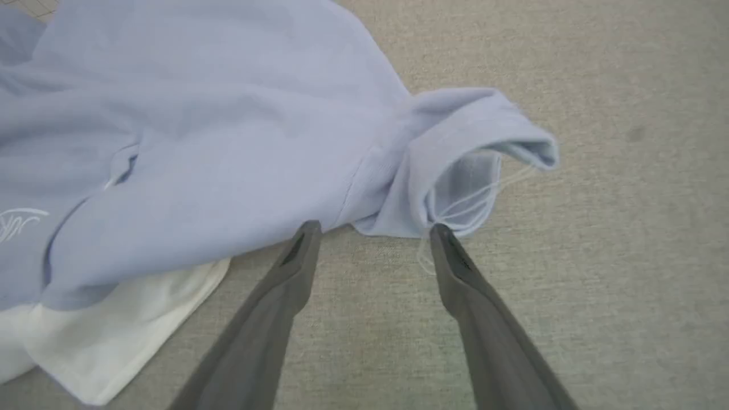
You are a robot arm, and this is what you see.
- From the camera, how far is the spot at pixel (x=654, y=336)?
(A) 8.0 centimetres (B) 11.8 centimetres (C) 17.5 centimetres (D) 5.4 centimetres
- (B)
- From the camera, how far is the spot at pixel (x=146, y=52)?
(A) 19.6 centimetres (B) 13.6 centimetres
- (A)
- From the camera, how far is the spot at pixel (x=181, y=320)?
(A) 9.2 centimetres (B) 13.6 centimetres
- (B)
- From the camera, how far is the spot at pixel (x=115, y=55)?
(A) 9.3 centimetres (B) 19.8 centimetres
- (B)
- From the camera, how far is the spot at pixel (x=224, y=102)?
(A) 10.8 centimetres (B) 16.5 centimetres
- (B)
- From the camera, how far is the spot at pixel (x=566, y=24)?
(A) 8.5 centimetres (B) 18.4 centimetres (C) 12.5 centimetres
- (B)
